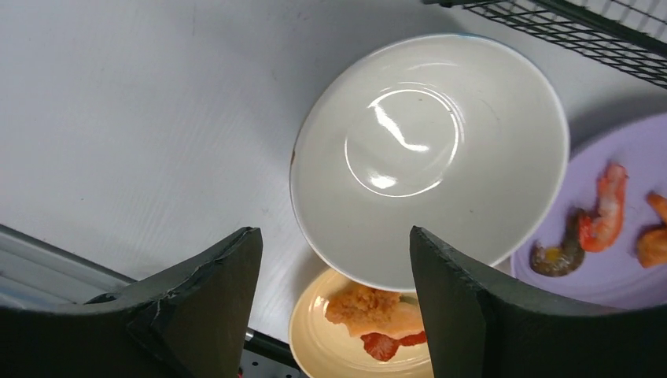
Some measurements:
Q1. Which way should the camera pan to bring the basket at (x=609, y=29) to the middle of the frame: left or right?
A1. right

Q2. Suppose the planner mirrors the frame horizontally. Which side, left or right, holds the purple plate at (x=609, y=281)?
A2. left

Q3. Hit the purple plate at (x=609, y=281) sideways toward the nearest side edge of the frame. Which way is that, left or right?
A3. right

